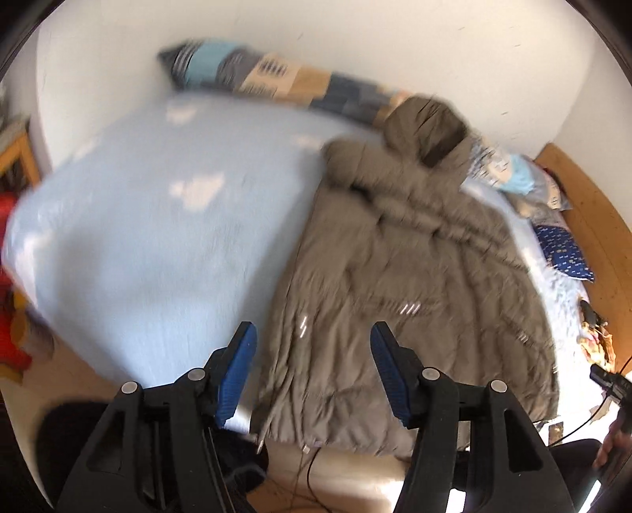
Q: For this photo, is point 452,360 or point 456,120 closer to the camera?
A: Point 452,360.
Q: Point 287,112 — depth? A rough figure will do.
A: 60 cm.
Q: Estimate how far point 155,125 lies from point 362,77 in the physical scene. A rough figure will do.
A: 99 cm.
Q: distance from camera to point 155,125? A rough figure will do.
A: 43 cm.
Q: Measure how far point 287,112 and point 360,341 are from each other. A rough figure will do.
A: 64 cm.
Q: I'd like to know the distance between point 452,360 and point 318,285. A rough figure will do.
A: 18 cm.
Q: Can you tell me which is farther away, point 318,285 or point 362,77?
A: Point 362,77.
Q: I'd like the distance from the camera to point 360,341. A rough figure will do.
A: 22 cm.
